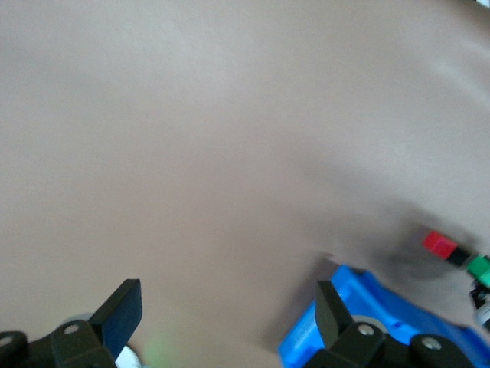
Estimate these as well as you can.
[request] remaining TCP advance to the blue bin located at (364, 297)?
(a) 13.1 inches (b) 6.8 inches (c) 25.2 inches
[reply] a
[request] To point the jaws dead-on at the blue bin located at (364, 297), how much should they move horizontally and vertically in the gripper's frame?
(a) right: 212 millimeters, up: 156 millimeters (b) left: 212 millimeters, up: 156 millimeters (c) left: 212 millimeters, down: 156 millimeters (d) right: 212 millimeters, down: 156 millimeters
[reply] d
